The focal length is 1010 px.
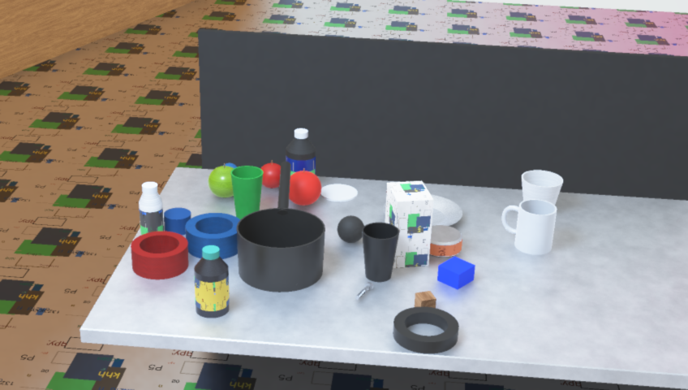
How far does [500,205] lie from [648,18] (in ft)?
14.552

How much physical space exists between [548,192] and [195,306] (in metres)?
0.833

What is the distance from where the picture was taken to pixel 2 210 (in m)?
3.604

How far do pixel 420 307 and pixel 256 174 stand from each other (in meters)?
0.529

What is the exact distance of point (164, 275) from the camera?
192.9 cm

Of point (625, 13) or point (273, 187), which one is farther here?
point (625, 13)

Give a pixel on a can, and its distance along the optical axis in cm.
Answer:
(445, 241), 203.4 cm

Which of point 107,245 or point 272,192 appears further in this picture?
point 107,245

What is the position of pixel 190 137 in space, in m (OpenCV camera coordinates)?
(-0.652, -0.242, 4.279)

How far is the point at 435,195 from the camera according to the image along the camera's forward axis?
7.456 ft

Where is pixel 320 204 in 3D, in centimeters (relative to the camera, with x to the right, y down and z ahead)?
(-5.2, 2.1, 225.2)

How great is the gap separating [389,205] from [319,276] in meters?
0.201

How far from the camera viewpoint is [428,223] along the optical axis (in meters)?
1.971

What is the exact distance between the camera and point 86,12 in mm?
5362

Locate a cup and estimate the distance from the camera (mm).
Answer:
(247, 189), 2116 mm

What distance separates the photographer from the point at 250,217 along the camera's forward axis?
1.986m

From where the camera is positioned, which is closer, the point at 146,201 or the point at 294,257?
the point at 294,257

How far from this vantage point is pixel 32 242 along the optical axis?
11.151 ft

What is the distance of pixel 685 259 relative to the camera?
2073mm
